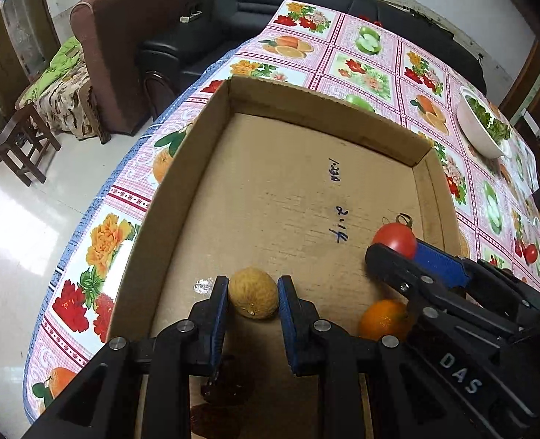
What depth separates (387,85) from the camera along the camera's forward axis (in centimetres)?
27.0

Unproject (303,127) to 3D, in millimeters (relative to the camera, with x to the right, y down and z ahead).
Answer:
(31, -83, 193)

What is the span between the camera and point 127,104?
3.141 ft

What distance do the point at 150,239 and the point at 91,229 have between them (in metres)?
0.074

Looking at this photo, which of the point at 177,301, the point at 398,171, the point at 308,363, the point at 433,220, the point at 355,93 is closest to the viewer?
the point at 308,363

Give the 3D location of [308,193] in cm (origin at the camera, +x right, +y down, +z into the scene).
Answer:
(2.8, -1.9, 16.2)

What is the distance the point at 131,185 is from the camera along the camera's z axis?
14.8 cm

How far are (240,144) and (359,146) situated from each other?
0.361ft

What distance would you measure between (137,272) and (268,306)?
0.068 metres

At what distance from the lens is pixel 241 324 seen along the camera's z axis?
11.8 centimetres

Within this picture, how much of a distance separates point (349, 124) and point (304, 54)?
17.6 cm

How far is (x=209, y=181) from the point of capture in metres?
0.156

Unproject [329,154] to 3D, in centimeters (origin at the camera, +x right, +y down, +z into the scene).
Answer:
(5.1, -5.5, 18.3)

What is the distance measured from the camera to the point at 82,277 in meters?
0.113

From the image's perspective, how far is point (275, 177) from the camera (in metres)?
0.164

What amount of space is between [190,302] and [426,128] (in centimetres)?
33.8

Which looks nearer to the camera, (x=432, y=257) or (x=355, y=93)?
(x=432, y=257)

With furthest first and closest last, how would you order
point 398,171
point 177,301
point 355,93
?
1. point 355,93
2. point 398,171
3. point 177,301

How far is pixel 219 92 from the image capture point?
0.509 ft

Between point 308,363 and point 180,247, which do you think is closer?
point 308,363

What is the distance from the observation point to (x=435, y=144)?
23.0 centimetres

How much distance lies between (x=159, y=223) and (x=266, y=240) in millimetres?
66

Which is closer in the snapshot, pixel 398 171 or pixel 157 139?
pixel 157 139
